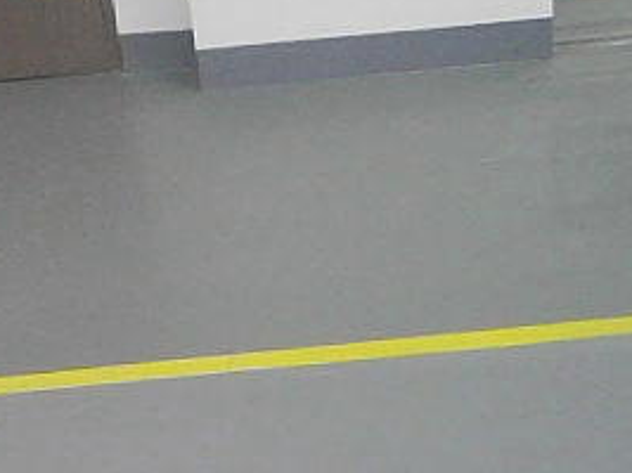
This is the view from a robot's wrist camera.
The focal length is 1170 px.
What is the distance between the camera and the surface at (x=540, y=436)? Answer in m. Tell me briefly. 1.60 meters or so.
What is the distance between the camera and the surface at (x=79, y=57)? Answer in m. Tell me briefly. 3.33 meters or so.
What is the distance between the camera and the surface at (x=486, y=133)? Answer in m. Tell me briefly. 2.64 meters or so.
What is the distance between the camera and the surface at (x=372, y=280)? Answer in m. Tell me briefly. 2.06 meters or so.
